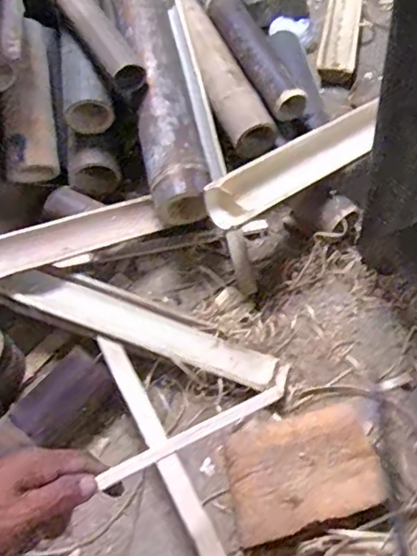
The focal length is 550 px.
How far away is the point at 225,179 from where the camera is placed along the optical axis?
0.716 meters

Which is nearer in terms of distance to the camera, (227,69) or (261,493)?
(261,493)

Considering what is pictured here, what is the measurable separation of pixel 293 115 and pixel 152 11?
28.1cm

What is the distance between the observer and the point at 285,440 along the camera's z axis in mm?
651

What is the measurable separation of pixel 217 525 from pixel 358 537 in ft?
0.509

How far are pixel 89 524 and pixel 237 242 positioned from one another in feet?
1.261

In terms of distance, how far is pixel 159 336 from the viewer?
734 millimetres

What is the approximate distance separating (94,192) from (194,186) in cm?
19.7

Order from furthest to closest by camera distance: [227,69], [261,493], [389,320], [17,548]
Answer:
1. [227,69]
2. [389,320]
3. [261,493]
4. [17,548]

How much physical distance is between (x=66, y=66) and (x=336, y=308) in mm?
535

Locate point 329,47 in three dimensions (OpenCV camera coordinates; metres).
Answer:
(0.220, -0.421, 0.944)

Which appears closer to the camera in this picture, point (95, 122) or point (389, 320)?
point (389, 320)

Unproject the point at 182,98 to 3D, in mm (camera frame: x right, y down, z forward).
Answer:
(-36, -256, 765)

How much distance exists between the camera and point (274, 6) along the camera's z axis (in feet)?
3.157

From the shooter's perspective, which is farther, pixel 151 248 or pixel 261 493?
pixel 151 248

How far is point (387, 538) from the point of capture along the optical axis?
61.8 centimetres

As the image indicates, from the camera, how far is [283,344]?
0.737 m

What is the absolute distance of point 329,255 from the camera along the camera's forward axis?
757 mm

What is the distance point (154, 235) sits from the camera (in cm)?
81.5

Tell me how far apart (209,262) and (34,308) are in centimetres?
23.4

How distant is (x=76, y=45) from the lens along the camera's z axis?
0.846m

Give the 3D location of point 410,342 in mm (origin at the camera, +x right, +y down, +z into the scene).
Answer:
(263, 82, 709)

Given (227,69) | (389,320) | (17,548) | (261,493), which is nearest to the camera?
(17,548)
